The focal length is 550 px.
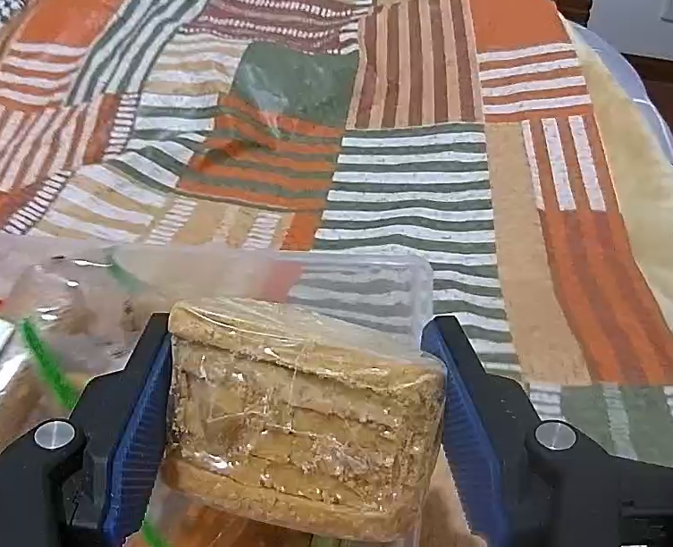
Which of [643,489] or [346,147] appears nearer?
[643,489]

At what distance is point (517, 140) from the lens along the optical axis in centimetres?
43.4

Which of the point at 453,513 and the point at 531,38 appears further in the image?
the point at 531,38

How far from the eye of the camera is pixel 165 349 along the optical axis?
10.1cm

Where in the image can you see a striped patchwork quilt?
(405, 103)

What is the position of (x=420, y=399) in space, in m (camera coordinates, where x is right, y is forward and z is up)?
(0.016, 0.102, -0.024)

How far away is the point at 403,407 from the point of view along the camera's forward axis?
0.331 ft

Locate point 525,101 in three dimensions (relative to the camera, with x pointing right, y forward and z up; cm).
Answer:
(17.1, 45.7, 14.9)

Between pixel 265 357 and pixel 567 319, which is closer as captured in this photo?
pixel 265 357

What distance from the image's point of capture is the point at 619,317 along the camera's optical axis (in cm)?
28.1

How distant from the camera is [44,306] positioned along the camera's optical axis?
0.18 m

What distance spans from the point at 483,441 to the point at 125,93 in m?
0.48

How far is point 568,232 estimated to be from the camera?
14.10 inches

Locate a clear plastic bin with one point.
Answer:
(368, 270)

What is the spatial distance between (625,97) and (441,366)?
44.6cm

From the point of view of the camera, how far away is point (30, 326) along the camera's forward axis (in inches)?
5.74

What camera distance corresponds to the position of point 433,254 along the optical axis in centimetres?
35.4
